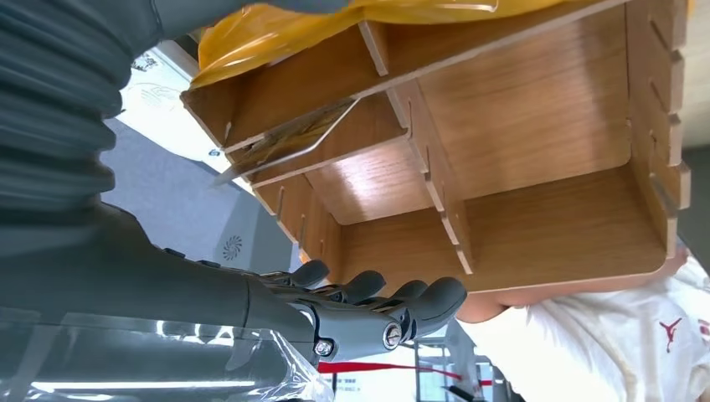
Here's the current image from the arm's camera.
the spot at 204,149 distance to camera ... 11.5 inches.
